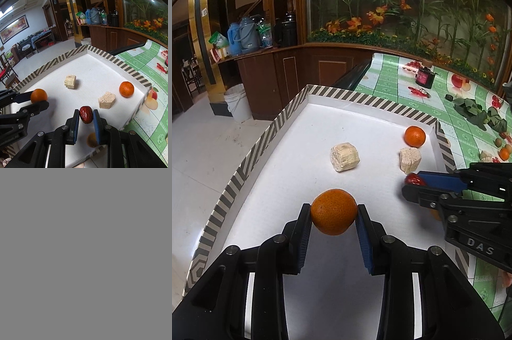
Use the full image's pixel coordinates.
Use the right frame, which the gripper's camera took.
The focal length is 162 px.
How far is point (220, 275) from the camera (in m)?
0.050
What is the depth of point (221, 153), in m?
1.257
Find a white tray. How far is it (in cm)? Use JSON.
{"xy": [348, 125], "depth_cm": 23.0}
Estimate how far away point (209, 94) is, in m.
1.447
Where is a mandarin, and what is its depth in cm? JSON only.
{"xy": [333, 211], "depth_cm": 10.3}
